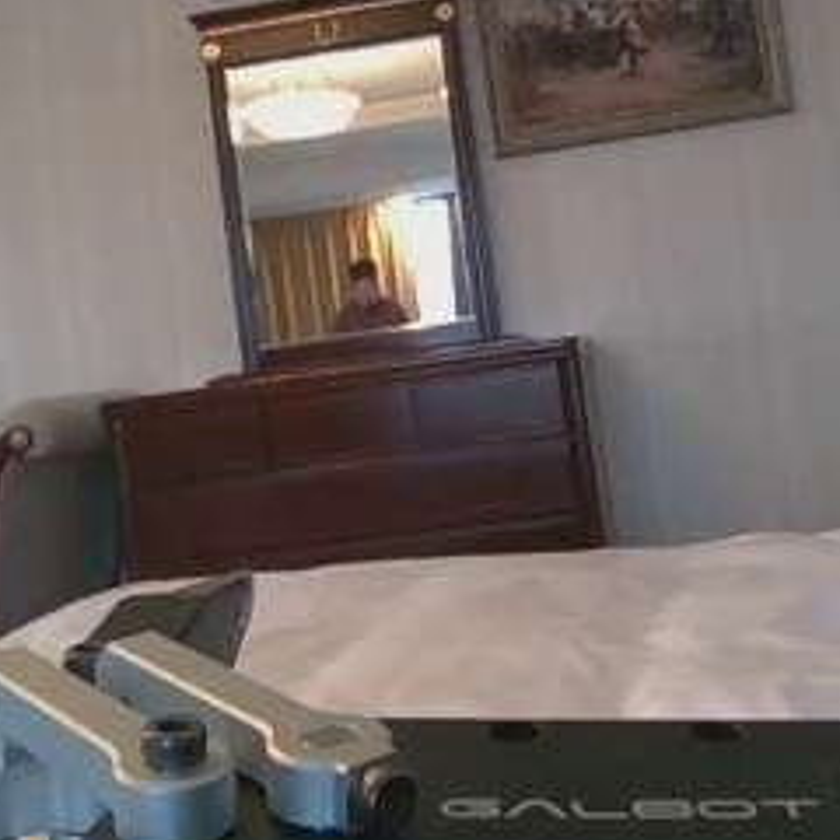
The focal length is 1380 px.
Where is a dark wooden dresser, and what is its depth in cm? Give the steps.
Position in the image: (351, 449)
Opposite edges: (117, 476), (588, 441)
Span in pixels = √((588 - 117)² + (476 - 441)²) = 472 px
True span ≈ 108.6 cm
Distance = focal length × true span / span in pixels = 1380 × 108.6 / 472 = 317.5 cm
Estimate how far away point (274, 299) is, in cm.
357.0
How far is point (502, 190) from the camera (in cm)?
354.2
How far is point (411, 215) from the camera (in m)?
3.542
